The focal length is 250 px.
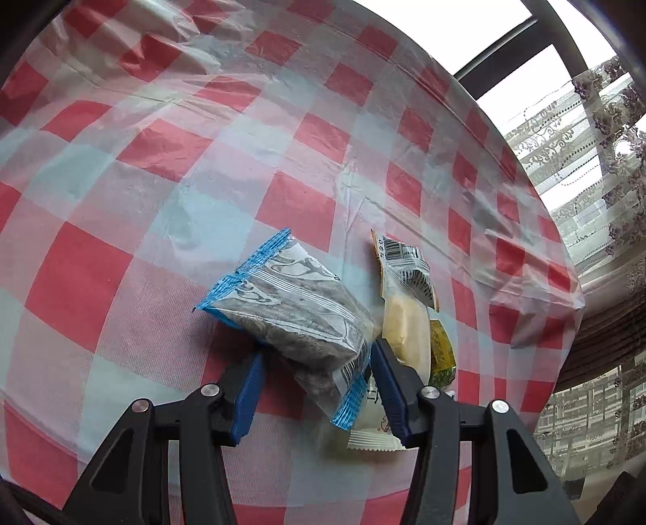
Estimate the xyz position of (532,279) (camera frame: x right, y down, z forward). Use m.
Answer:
(0.339, -0.001, 0.289)

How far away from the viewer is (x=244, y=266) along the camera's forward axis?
0.377 ft

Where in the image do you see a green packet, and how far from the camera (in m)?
(442, 355), 0.179 m

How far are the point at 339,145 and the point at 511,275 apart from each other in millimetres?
321

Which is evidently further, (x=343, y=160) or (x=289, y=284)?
(x=343, y=160)

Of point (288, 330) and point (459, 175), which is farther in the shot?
point (459, 175)

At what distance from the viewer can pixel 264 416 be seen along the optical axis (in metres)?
0.112

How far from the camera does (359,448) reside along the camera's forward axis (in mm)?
112

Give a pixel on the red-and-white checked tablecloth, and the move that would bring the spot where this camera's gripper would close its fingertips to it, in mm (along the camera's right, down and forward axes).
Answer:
(121, 210), offset (-113, -75, -24)

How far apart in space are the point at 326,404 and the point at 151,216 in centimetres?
13.8

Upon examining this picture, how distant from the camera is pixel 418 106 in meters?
0.280

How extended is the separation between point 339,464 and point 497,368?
284mm

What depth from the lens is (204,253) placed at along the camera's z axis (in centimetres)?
12.8

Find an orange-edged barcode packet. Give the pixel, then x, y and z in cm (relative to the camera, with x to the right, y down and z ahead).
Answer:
(404, 271), at (6.5, -0.7, 18.3)

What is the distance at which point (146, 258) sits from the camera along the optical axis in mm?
109

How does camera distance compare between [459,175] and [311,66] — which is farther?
[459,175]

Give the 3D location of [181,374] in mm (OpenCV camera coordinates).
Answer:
(-65, 45, 100)

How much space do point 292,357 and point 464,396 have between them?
8.22 inches

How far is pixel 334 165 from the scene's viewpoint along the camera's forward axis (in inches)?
8.72

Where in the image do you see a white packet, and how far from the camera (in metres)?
(372, 428), 0.121 metres

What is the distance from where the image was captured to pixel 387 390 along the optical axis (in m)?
0.090
